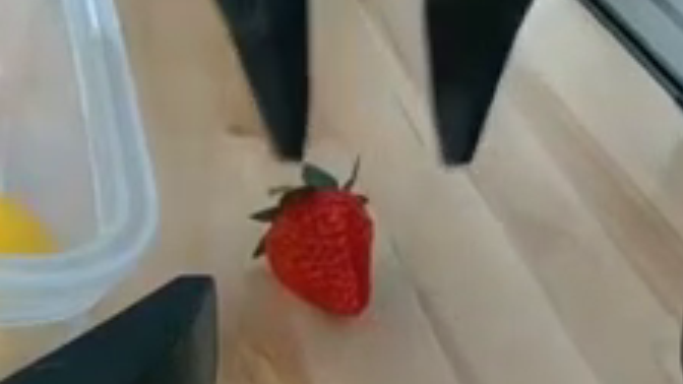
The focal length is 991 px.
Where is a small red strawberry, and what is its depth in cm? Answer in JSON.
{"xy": [318, 242], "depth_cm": 28.8}
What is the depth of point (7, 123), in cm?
31.2
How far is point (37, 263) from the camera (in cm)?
19.8
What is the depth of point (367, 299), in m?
0.299
